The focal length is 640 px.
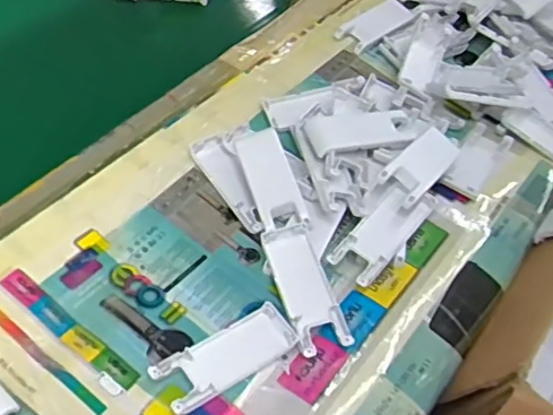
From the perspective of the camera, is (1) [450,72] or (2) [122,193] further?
(1) [450,72]

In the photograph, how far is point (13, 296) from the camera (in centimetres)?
45.3

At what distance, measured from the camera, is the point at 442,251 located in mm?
543

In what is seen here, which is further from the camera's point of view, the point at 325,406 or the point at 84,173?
the point at 84,173

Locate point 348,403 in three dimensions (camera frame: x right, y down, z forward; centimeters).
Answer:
(5.1, 13.9, 44.7)

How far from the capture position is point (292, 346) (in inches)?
18.17

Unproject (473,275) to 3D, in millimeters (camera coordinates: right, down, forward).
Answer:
(164, 57, 534)

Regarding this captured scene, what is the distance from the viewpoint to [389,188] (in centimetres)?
54.5

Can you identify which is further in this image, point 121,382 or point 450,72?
point 450,72

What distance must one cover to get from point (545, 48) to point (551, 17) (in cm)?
5.2

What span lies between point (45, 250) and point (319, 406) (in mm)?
235

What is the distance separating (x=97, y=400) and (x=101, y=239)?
13.5 centimetres

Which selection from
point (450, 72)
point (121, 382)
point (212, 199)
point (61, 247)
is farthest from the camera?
point (450, 72)

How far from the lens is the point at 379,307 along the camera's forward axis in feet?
1.642

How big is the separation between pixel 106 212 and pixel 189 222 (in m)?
0.067

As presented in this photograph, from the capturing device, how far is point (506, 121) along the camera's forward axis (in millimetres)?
645

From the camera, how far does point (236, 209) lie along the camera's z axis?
540mm

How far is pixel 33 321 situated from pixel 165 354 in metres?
0.096

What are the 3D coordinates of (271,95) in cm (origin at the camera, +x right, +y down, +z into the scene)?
(-0.5, -10.8, 62.5)

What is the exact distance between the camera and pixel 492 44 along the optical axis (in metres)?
0.708

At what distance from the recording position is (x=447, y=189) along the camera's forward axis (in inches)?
23.35

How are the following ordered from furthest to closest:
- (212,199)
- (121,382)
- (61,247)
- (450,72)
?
(450,72) > (212,199) > (61,247) > (121,382)

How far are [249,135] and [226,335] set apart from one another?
190mm
